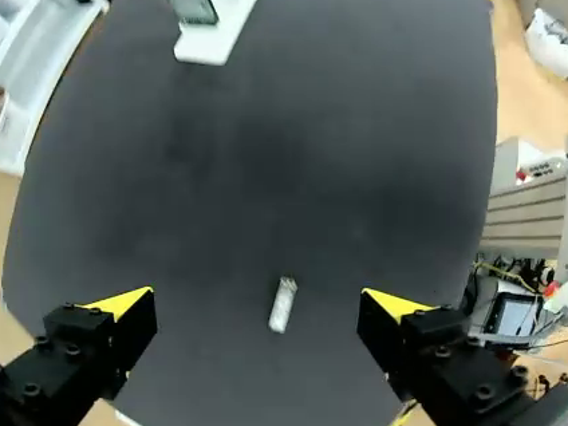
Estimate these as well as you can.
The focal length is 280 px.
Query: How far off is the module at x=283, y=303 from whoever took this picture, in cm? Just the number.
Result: 28.0
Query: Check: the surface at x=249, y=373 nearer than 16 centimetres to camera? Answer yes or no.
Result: No.
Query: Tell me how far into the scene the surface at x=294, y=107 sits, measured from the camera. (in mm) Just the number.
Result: 309
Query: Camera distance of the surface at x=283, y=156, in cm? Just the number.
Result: 30.5
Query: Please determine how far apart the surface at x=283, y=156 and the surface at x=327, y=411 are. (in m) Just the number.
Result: 0.306
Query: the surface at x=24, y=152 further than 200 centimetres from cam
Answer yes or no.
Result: No.
